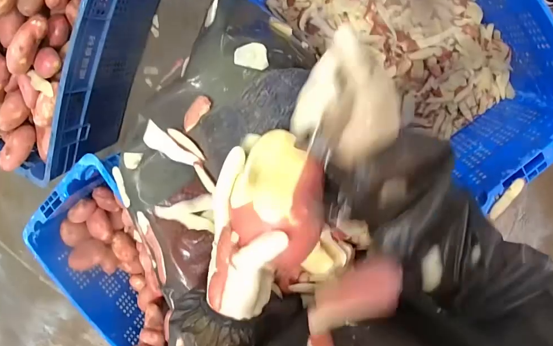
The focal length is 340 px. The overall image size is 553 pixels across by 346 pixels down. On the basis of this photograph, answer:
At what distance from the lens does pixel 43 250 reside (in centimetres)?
70.0

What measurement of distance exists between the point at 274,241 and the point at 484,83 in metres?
0.659

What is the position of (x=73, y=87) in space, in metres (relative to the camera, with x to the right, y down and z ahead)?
(-0.396, -0.181, 0.579)

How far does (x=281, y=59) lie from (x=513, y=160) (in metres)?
0.405

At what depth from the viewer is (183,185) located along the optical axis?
1.335ft

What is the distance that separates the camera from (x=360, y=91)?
263 millimetres

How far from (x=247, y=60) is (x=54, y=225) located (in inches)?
27.41

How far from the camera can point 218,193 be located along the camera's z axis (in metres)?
0.315

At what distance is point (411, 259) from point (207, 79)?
256mm

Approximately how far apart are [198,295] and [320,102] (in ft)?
0.726

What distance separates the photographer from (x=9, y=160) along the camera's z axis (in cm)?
55.7

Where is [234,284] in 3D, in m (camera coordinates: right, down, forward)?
(-0.037, 0.096, 0.285)

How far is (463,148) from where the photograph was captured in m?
0.629

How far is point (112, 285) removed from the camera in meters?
0.826

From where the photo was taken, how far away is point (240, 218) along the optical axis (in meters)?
0.298

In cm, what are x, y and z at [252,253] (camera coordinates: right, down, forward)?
(-2.0, 6.7, 28.1)

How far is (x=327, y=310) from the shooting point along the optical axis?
21.8 centimetres

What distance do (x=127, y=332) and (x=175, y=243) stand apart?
57.7 cm
